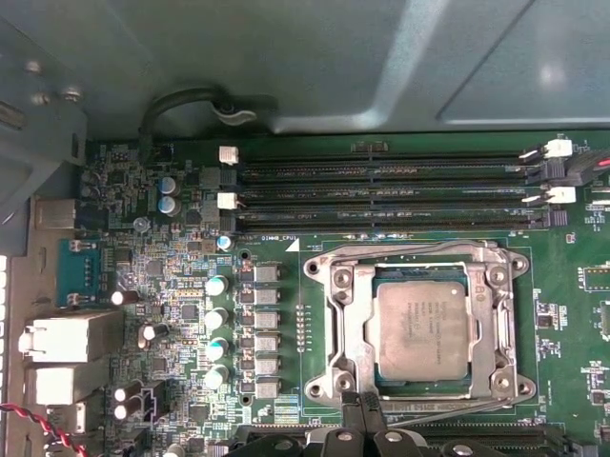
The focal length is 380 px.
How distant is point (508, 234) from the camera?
0.571 ft

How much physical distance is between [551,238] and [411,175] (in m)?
0.071

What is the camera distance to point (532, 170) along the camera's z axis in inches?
6.61

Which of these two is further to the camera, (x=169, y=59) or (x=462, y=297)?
(x=462, y=297)

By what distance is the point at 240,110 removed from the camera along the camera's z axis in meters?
0.158

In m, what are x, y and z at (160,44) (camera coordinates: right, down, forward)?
(-0.043, -0.057, 0.112)

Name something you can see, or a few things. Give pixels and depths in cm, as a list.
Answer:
- cpu cover (417, 267): 17.1 cm

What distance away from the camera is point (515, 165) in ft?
0.570

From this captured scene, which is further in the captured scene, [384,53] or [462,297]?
[462,297]

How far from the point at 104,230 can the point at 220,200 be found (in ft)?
0.216

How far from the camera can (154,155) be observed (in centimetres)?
18.2

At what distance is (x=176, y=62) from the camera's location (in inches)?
4.83

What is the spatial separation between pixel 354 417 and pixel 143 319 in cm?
10.7

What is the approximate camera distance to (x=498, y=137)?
0.579 feet

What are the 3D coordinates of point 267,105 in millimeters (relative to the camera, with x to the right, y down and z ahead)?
(-16, -54, 159)

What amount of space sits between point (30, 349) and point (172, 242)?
69 mm

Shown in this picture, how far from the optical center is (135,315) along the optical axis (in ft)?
0.582
